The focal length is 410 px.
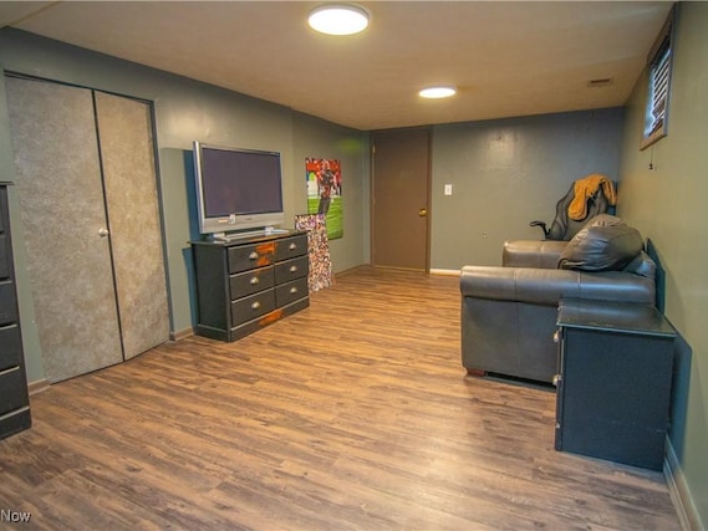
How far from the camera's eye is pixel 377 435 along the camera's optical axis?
213 cm

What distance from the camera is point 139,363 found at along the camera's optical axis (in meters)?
3.12

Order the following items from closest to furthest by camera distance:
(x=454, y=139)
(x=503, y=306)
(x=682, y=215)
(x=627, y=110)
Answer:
(x=682, y=215) → (x=503, y=306) → (x=627, y=110) → (x=454, y=139)

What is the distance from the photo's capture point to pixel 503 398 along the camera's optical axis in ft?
8.10

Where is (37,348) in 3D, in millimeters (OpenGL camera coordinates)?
(-1993, -526, -2640)

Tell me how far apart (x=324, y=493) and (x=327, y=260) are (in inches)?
159

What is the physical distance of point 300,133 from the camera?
16.8 ft

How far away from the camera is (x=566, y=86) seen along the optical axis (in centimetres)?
390

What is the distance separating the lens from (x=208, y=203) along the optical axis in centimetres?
351

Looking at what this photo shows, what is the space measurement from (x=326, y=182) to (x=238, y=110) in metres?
1.84

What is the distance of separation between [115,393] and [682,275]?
319cm

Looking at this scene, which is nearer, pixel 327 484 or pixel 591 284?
pixel 327 484

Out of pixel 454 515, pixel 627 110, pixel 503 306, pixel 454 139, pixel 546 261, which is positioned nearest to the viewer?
pixel 454 515

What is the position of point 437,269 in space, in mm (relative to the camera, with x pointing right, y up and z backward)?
(1281, -57, -6318)

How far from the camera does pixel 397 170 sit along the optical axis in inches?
252

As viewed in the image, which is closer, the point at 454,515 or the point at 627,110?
the point at 454,515

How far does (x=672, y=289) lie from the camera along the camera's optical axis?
196cm

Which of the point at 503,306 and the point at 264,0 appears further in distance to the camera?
the point at 503,306

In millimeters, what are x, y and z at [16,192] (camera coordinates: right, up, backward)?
(-2023, 441, -2513)

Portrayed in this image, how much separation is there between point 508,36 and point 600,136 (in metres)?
3.28

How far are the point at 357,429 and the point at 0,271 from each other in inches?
77.0

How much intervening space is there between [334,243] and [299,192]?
1125mm

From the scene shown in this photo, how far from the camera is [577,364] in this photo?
188 cm
